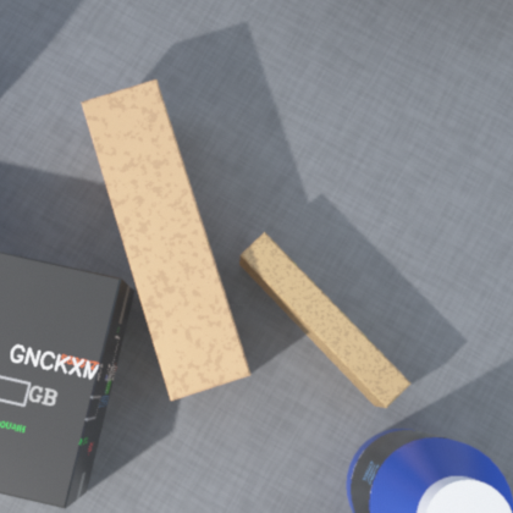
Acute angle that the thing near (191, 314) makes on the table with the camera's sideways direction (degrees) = 72
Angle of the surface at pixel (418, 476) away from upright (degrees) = 30
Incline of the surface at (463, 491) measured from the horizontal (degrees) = 0
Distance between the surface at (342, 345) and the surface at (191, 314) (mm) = 69
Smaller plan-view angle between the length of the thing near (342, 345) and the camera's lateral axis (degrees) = 46
